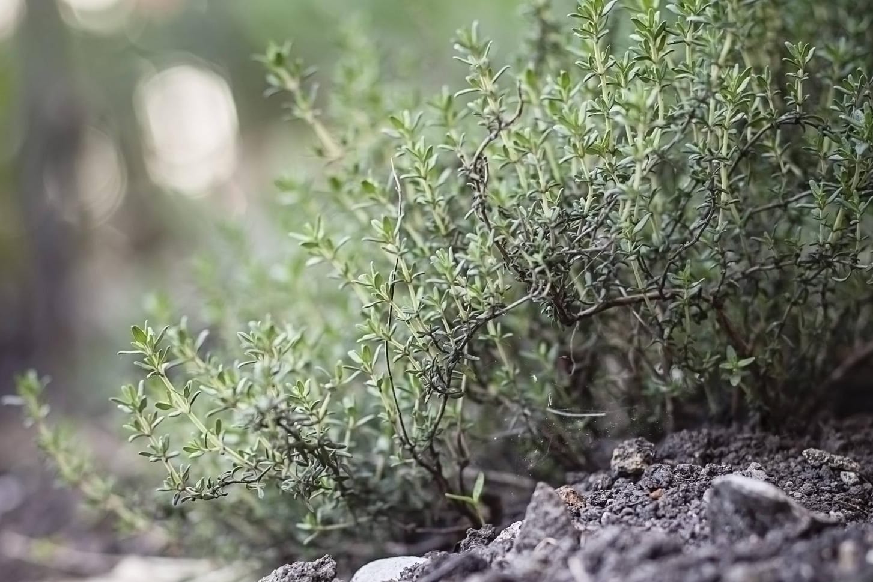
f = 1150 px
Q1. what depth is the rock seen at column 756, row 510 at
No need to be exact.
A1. 34 cm

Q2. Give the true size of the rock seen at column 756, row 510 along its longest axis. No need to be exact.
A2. 4 cm

